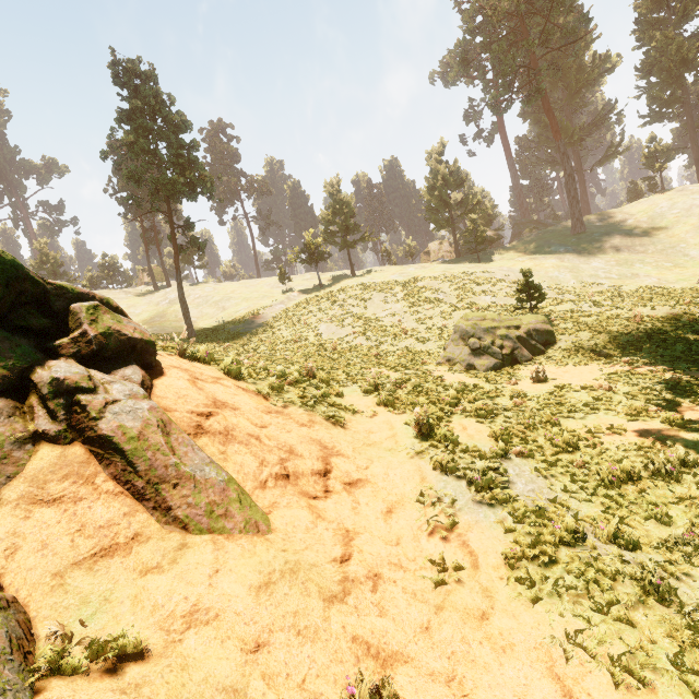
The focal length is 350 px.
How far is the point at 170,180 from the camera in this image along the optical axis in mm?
30625

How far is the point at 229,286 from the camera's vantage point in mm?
53812

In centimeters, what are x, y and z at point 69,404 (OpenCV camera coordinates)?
(-452, 89, 564)

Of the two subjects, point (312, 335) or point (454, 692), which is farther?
point (312, 335)

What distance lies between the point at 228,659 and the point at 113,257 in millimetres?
89729

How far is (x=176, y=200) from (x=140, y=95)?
27.4 feet

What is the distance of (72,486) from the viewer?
5.18 metres

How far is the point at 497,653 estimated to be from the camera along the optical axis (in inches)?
188

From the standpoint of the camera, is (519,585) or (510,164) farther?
(510,164)

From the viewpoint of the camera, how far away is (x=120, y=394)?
619 cm

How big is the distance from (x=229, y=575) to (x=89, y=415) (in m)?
3.35

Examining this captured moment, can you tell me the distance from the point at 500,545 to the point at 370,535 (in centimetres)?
241

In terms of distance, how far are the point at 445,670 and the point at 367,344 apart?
20595 millimetres

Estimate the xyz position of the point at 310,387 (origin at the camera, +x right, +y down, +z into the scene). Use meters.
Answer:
(-1.42, 1.38, 12.79)

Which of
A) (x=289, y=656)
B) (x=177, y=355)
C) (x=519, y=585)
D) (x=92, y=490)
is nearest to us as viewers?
(x=289, y=656)

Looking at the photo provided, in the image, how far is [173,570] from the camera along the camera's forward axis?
15.4 ft

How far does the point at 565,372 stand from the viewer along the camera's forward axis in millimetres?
15359

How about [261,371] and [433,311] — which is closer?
[261,371]

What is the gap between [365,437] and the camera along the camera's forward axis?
32.6ft

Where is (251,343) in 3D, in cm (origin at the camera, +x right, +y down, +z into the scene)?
(-795, -49, 2844)

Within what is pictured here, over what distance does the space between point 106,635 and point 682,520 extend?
9841 mm

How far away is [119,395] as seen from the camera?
6.16 meters

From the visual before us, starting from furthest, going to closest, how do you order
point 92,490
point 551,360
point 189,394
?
point 551,360 → point 189,394 → point 92,490
